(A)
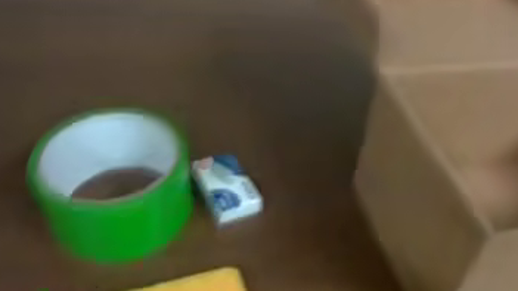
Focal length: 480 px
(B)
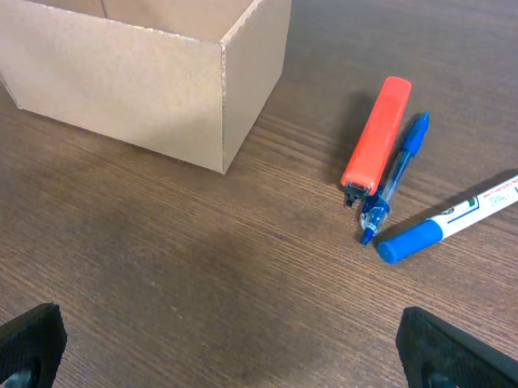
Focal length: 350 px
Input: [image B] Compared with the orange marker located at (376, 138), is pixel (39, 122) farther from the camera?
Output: yes
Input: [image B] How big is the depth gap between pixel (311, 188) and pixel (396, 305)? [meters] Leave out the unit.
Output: 0.05
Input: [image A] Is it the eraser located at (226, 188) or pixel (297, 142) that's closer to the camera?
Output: eraser located at (226, 188)
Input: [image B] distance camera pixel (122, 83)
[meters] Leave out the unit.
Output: 0.22
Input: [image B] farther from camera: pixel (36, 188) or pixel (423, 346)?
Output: pixel (36, 188)
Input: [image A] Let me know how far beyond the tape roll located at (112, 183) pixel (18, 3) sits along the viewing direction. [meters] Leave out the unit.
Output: 0.19
